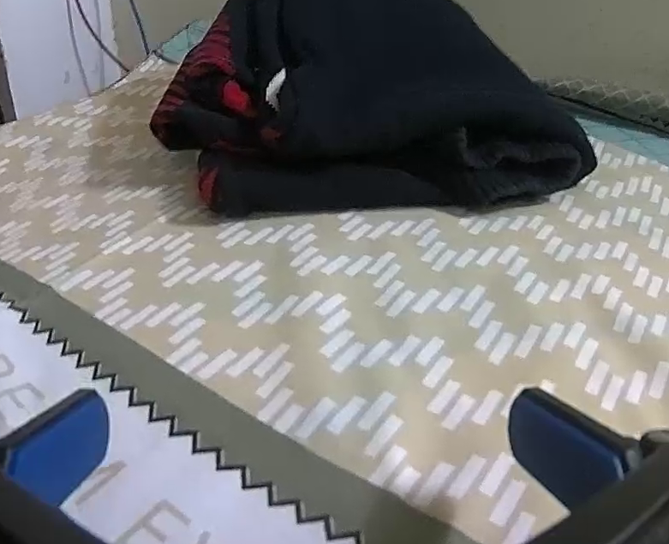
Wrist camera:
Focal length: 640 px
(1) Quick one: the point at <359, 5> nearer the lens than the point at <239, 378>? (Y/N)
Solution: N
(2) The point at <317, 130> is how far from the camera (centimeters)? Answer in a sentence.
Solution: The image puts the point at <317, 130> at a depth of 28.5 cm.
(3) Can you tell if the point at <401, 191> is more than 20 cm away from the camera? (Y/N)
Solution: Y
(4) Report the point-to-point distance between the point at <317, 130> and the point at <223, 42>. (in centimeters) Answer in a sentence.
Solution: The direct distance between the point at <317, 130> and the point at <223, 42> works out to 8.4 cm.
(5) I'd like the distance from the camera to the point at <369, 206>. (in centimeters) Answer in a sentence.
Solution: The depth of the point at <369, 206> is 30.5 cm.
